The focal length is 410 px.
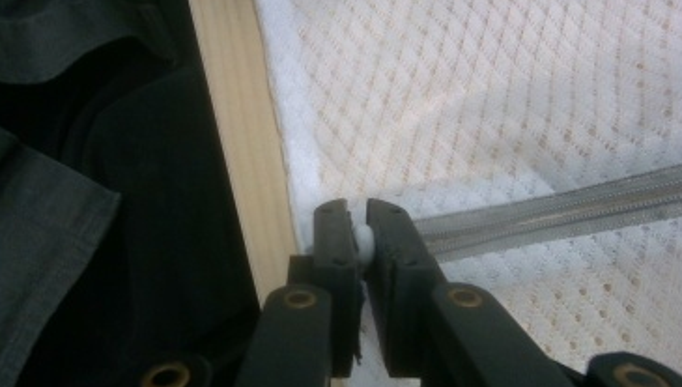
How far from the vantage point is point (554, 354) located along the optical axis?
0.321 feet

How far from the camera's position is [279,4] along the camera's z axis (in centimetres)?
14.7

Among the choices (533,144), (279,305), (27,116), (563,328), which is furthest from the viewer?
(27,116)

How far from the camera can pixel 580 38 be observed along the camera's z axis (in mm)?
139

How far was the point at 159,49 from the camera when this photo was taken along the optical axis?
0.620 feet

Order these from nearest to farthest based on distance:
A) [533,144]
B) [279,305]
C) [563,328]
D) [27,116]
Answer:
[279,305], [563,328], [533,144], [27,116]

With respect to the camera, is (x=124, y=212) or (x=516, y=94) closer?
(x=516, y=94)

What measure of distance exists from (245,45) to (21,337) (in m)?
0.14

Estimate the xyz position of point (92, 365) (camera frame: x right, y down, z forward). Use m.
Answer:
(-0.125, 0.086, 0.194)

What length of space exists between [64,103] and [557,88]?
0.20 m

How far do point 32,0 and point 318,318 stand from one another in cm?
20.8

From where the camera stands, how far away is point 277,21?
0.15m

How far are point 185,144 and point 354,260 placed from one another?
0.13 metres

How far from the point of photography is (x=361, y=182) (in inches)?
5.07

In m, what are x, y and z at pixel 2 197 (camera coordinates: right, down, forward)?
(-0.137, 0.001, 0.156)

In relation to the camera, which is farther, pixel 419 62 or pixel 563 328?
pixel 419 62

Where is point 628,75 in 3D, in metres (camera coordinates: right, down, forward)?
(0.090, -0.037, 0.132)

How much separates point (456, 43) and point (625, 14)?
2.17 inches

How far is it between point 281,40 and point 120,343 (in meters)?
0.16

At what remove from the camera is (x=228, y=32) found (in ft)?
0.48

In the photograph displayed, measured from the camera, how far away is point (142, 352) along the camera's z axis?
192mm

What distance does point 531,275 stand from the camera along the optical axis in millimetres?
120

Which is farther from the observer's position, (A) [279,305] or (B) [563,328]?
(B) [563,328]
